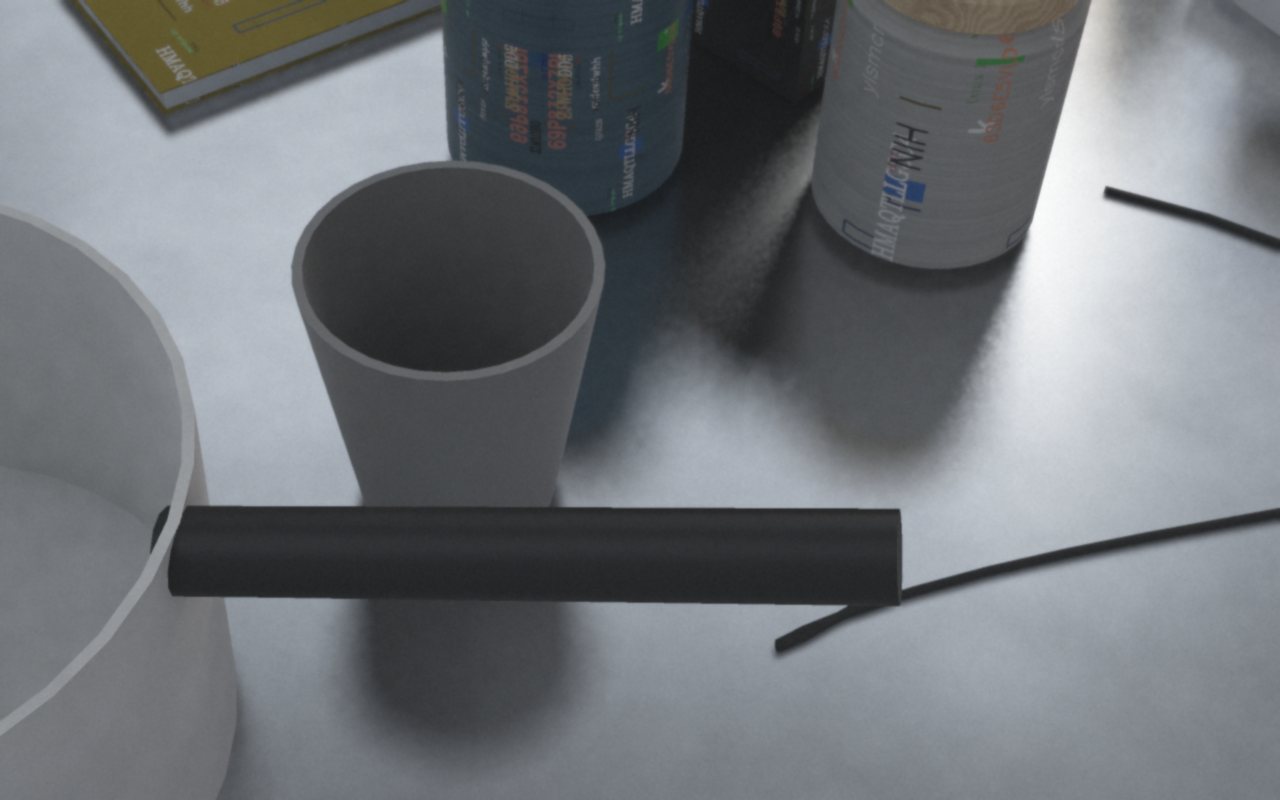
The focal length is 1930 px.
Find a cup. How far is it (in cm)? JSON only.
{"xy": [451, 307], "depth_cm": 59.9}
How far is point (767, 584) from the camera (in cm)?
42.3
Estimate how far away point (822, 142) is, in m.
0.67
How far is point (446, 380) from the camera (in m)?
0.51
